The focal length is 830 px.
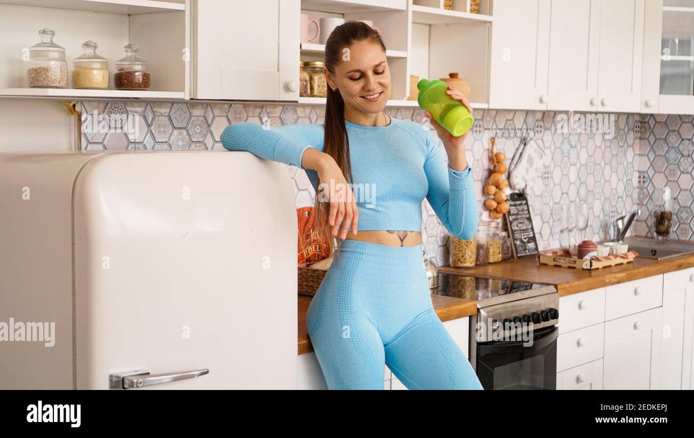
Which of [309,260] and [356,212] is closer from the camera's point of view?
[356,212]

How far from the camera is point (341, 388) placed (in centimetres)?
204

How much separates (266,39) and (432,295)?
1059 millimetres

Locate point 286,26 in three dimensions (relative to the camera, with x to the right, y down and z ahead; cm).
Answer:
(-18, -57, 246)

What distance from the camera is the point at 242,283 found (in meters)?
1.88

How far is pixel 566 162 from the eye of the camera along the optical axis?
13.9 ft

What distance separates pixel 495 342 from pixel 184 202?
1.41 m

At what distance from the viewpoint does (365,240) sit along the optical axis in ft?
7.00

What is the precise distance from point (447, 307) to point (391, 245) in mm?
579

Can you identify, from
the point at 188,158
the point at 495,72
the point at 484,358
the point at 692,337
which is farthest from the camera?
the point at 692,337

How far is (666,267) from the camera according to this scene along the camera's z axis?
3.71 m

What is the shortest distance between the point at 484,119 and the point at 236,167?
2.12 m

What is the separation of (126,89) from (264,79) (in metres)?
0.40

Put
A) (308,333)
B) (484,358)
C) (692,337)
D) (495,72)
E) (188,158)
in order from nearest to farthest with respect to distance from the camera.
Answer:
(188,158)
(308,333)
(484,358)
(495,72)
(692,337)

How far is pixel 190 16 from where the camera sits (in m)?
2.24

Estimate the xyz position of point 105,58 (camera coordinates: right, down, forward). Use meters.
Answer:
(-0.68, -0.45, 2.32)

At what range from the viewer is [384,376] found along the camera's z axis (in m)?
2.20

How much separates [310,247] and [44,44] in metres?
1.15

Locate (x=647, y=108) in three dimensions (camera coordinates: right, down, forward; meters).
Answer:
(1.44, -0.53, 3.98)

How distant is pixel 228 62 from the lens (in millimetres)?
2318

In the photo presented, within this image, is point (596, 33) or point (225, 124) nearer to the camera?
point (225, 124)

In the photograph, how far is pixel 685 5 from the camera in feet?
13.1

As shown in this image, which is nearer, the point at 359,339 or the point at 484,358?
the point at 359,339
